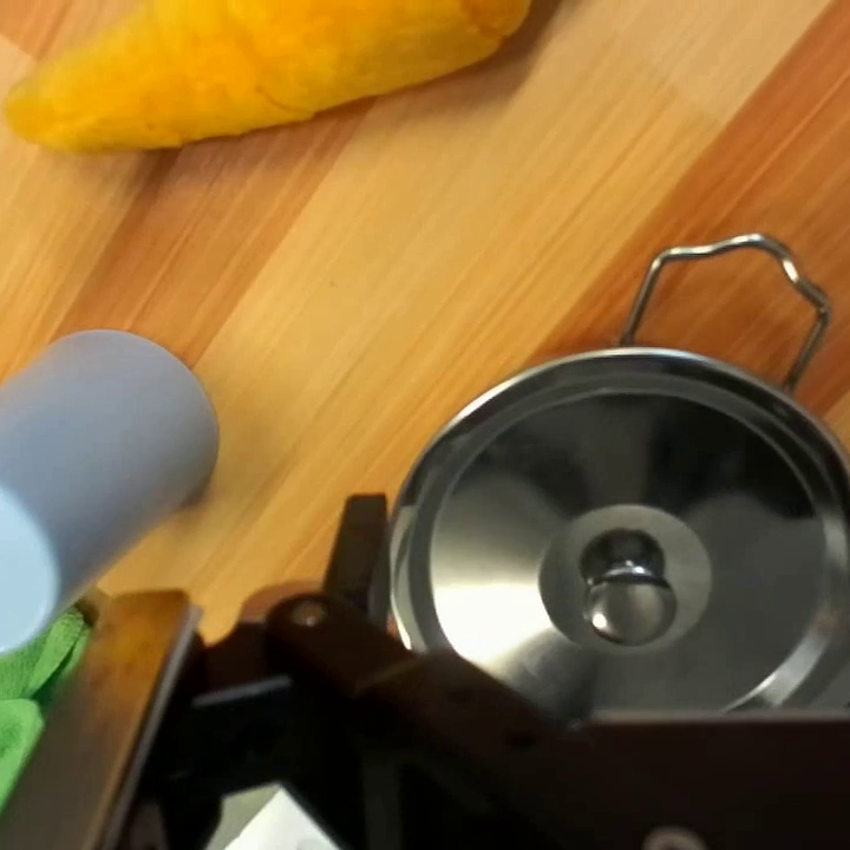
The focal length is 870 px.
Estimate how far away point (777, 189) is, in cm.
18.0
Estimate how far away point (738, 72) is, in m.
0.173
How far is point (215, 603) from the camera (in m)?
0.228
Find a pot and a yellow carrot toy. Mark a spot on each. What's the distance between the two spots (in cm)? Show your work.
Pot: pixel (625, 521), depth ≈ 17.6 cm
Yellow carrot toy: pixel (204, 69), depth ≈ 15.3 cm
Offset in the image plane ≈ 11.3 cm
Depth offset = 17.6 - 15.3 = 2.3 cm
Distance = √(offset in the image plane² + depth offset²) = √(11.3² + 2.3²) = 11.5 cm
